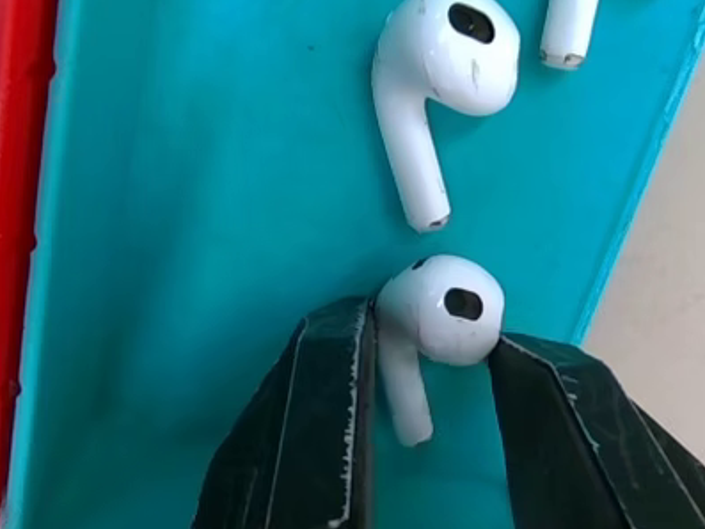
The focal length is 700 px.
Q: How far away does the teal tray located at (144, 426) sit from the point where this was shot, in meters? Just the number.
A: 0.100
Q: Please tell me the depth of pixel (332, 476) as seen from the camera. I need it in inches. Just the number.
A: 2.4
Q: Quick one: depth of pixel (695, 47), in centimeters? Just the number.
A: 9.3
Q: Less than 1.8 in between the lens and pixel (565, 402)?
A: No
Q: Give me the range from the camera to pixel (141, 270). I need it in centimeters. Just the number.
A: 9.7
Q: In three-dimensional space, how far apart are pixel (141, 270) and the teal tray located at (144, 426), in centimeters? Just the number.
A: 2.3
